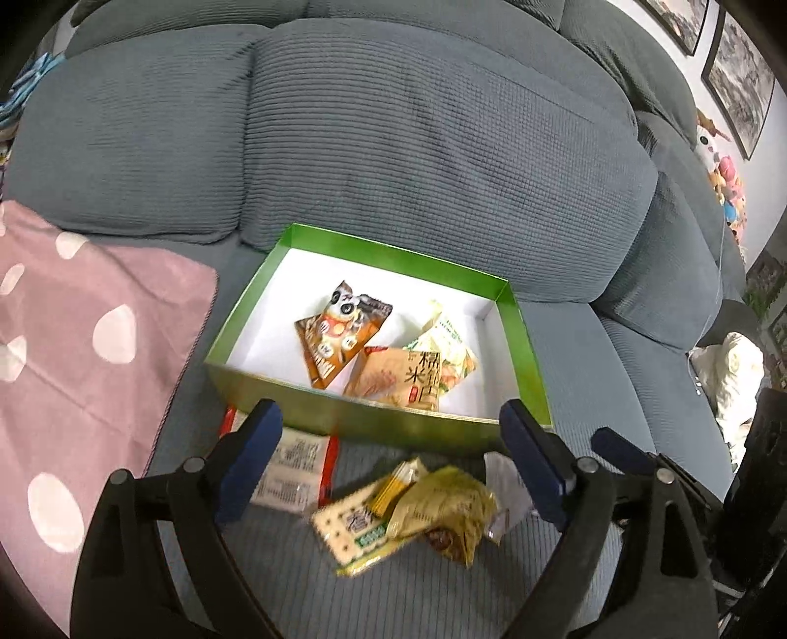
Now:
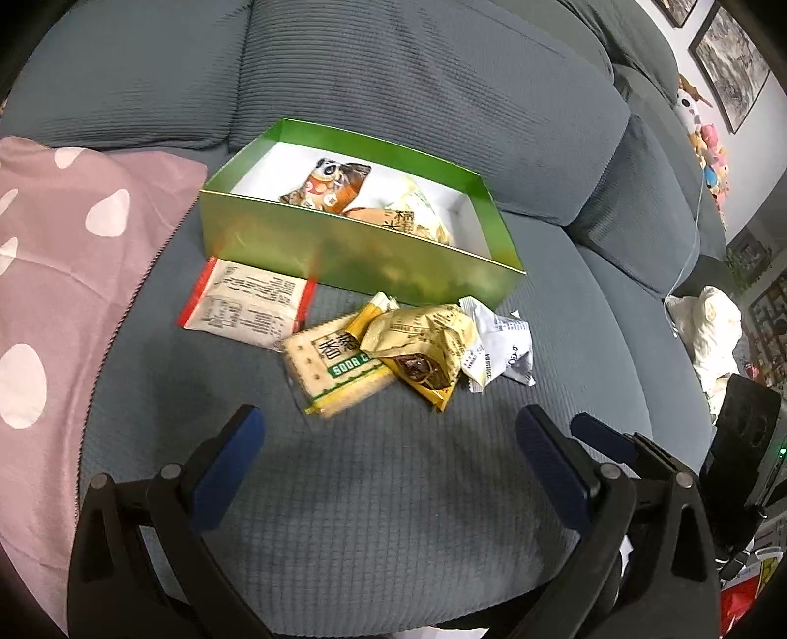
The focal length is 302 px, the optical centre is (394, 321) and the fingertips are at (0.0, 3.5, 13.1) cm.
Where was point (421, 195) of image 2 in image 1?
[447, 323]
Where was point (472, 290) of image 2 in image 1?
[497, 443]
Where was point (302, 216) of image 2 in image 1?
[321, 398]
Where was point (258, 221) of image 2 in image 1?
[275, 394]
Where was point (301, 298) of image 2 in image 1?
[325, 462]
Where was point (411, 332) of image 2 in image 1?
[435, 520]
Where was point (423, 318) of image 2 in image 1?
[446, 509]
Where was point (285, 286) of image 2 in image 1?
[308, 450]
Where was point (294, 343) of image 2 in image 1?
[322, 518]
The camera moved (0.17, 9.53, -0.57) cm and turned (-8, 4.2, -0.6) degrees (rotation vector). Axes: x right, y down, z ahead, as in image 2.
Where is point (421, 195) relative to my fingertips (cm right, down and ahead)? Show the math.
In image 1: (447, 323)
Lens distortion: too large to triangulate
Depth ≈ 30.2 cm
Right of the camera ≈ 2.9 cm
Down from the camera ≈ -13.5 cm
Offset = (right, down, depth) - fingertips = (2.9, -13.5, 30.2) - (0.0, 3.5, 13.1) = (2.9, -17.0, 17.1) cm
Between the fingers? no
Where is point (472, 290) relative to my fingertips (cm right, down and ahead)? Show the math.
In image 1: (497, 443)
Lens distortion: too large to triangulate
Depth ≈ 25.0 cm
Right of the camera ≈ 6.7 cm
Down from the camera ≈ -2.6 cm
Offset = (right, down, depth) - fingertips = (6.7, -2.6, 25.0) - (0.0, 3.5, 13.1) = (6.7, -6.1, 11.9) cm
Between the fingers? no
